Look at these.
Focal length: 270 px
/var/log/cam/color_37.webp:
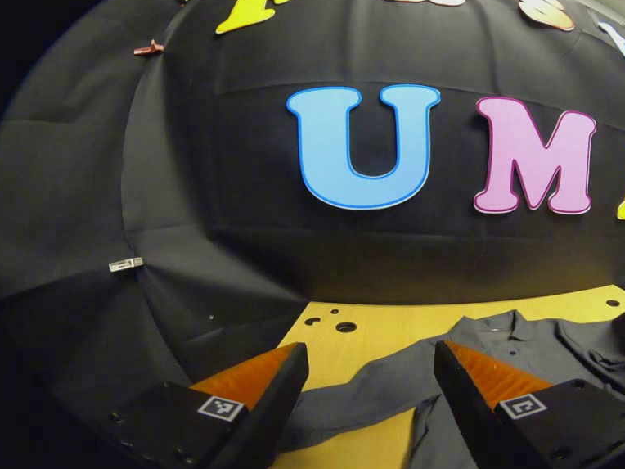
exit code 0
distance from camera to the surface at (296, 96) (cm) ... 51
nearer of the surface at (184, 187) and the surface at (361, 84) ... surface at (361, 84)
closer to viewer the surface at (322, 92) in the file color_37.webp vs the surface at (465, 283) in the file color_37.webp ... surface at (322, 92) in the file color_37.webp
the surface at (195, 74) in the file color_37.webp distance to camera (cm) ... 54
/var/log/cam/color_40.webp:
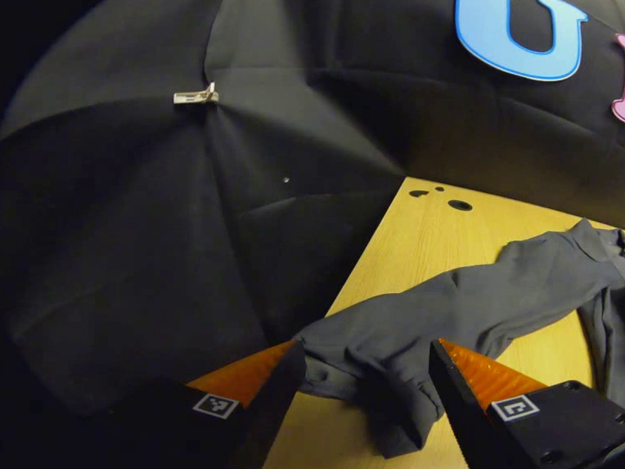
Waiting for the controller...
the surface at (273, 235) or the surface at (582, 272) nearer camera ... surface at (582, 272)
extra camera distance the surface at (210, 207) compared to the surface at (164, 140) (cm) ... 12
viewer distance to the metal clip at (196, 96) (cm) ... 38
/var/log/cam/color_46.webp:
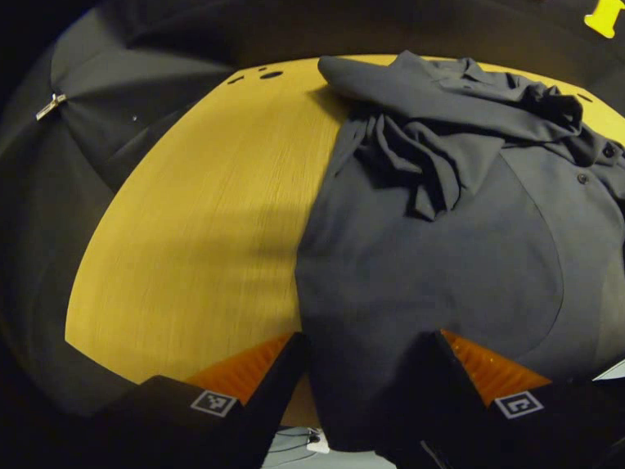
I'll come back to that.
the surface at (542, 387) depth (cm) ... 5
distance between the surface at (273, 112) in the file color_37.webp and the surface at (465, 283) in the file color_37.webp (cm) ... 68
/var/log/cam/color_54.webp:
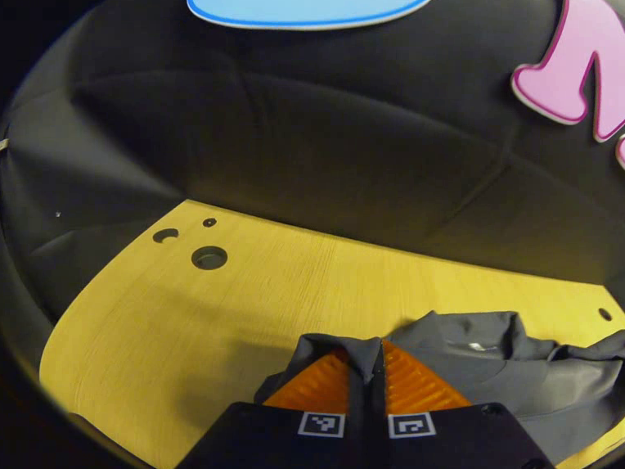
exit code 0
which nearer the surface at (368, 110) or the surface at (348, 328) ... surface at (368, 110)
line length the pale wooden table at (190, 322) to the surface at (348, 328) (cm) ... 20
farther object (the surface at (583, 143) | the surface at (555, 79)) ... surface at (583, 143)
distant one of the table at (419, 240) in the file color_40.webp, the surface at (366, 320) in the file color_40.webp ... table at (419, 240) in the file color_40.webp
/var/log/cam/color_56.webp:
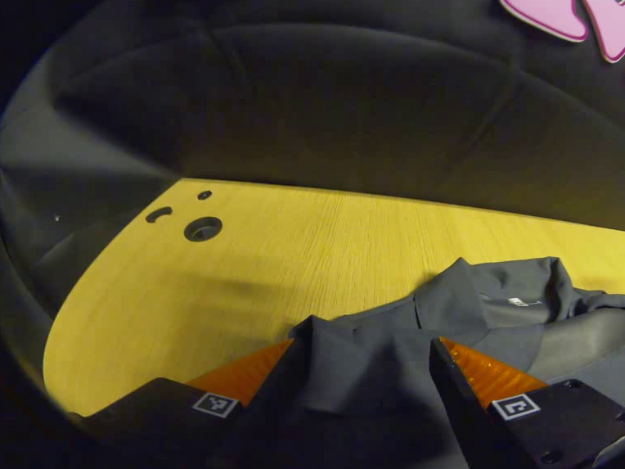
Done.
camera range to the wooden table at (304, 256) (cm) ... 30
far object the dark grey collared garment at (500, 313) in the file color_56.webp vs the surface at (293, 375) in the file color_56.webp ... dark grey collared garment at (500, 313) in the file color_56.webp
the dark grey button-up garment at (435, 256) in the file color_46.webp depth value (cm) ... 16
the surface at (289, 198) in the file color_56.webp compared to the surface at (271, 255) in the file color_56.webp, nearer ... surface at (271, 255) in the file color_56.webp
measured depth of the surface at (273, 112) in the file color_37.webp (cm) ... 54
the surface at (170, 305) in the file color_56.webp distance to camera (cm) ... 25
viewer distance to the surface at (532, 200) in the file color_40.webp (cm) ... 46
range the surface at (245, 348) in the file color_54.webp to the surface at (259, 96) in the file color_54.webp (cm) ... 32
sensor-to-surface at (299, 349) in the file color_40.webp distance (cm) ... 14
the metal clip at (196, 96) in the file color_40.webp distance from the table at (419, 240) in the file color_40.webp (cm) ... 48
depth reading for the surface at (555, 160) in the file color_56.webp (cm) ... 22
